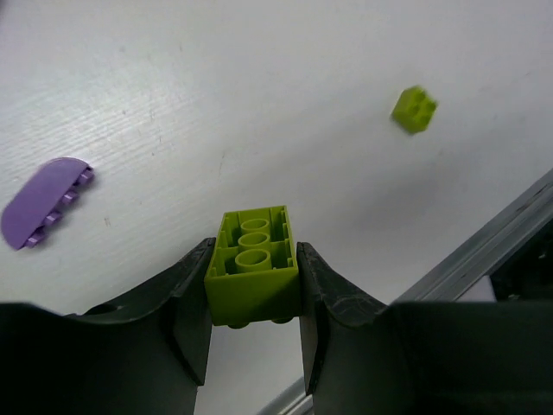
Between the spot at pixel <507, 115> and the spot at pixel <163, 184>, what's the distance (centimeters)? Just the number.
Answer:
40.8
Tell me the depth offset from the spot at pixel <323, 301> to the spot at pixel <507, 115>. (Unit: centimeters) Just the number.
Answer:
32.3
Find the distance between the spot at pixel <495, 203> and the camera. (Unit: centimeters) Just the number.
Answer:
40.2
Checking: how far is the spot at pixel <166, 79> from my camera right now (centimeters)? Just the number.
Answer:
25.0
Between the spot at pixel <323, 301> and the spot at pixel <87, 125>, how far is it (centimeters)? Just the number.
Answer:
21.8
